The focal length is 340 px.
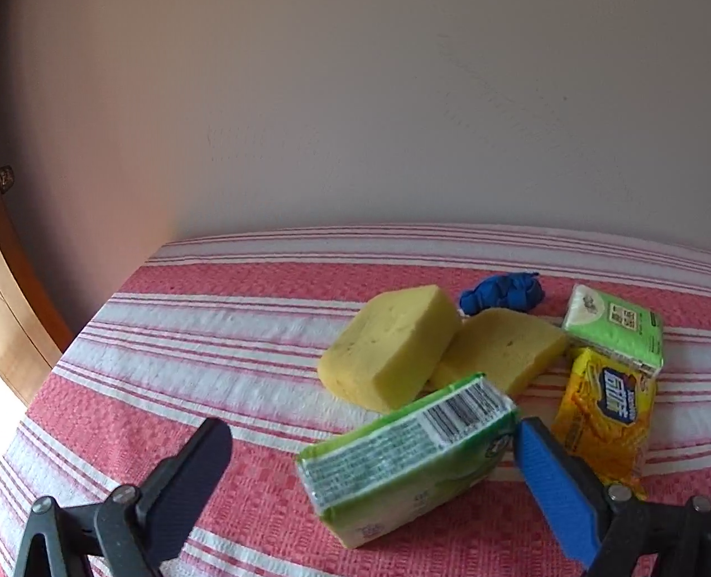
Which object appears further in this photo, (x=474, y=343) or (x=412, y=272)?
(x=412, y=272)

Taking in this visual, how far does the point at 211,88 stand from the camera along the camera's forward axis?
0.945 ft

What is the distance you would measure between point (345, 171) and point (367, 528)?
30.4cm

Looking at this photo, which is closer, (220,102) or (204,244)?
(220,102)

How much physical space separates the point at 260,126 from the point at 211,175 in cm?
8.6

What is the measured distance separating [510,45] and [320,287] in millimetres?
268

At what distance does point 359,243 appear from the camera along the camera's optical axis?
0.993 ft

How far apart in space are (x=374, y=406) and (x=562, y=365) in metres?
0.109

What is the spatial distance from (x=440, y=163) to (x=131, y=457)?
1.099ft

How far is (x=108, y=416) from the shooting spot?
0.170 metres

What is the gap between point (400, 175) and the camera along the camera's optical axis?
31.7 centimetres

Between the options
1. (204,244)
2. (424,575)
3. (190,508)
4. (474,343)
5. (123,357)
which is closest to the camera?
(190,508)

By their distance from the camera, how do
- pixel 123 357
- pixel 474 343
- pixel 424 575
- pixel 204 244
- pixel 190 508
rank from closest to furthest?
pixel 190 508, pixel 424 575, pixel 474 343, pixel 123 357, pixel 204 244

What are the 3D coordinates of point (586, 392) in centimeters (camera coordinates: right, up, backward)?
(10.4, -4.5, -12.3)

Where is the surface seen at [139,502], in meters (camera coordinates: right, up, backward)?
(-0.052, -0.048, -0.057)

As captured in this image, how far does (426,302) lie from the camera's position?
0.155m

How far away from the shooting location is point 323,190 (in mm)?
342

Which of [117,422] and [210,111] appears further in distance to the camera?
[210,111]

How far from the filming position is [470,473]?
0.103 meters

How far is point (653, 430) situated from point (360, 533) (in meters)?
0.157

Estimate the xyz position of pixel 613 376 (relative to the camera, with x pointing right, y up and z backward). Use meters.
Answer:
(0.126, -0.040, -0.127)

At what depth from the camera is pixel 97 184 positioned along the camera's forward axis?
1.229 feet

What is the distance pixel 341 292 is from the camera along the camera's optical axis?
245 millimetres
